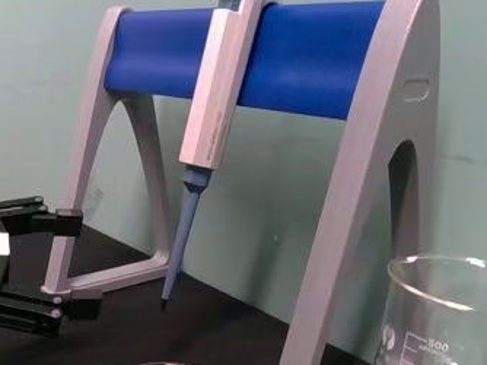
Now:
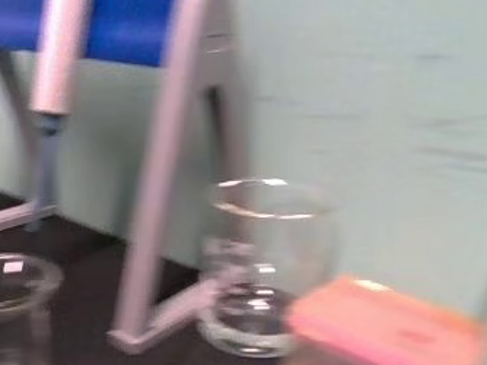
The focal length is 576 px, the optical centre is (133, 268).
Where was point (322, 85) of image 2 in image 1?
out of view
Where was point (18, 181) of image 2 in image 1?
[142, 233]
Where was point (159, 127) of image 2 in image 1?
[333, 190]
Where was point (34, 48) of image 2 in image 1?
[180, 94]
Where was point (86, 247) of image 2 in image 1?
[216, 314]
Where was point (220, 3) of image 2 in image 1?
[422, 43]
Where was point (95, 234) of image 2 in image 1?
[226, 299]
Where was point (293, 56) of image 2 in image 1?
out of view
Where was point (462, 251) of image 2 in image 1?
out of view
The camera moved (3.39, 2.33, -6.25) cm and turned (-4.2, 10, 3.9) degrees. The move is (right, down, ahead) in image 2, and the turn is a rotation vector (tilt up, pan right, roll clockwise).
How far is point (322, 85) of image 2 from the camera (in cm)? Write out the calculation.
In image 1: out of view, so can't triangulate
Depth by eye ≈ 43.7 cm
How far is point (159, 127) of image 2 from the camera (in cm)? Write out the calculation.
In image 1: (333, 190)
Lens distortion: small
Without the rotation = (333, 190) rotated by (4.2, -10, -3.9) degrees = (221, 141)
Shift in x = 221 − 159 = 62 px
Pixels from centre = 221 − 133 = 88 px
Depth = (focal length × move right − pixels from centre × move ahead) ÷ shift = (576 × 3.39 − 88 × (-6.25)) ÷ 62 = (1952.64 − (-550)) ÷ 62 = 2502.64 ÷ 62 = 40.4 cm
